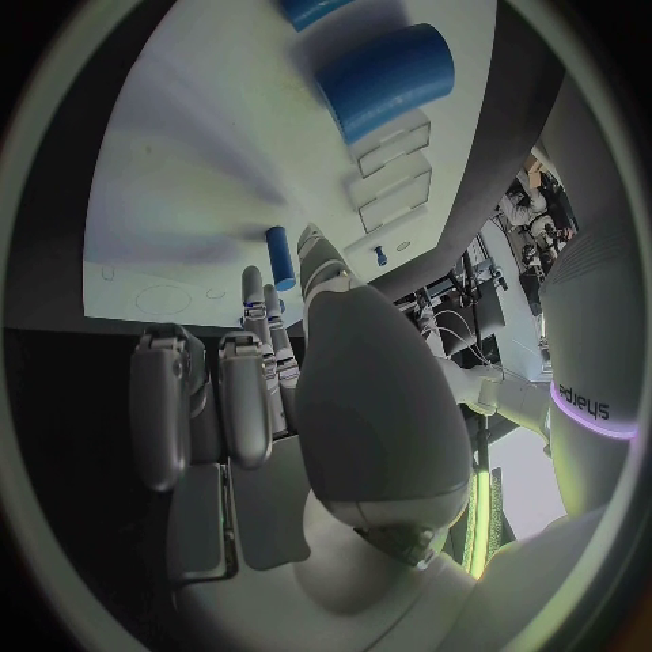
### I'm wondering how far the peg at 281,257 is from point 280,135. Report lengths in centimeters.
6.7 centimeters.

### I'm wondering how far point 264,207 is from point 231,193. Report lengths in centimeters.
2.6 centimeters.

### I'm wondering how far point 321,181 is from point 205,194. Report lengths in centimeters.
7.9 centimeters.

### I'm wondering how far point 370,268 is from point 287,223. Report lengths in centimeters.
17.3 centimeters.

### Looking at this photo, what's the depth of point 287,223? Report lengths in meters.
0.143 meters.

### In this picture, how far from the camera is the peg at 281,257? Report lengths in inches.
5.1 inches.

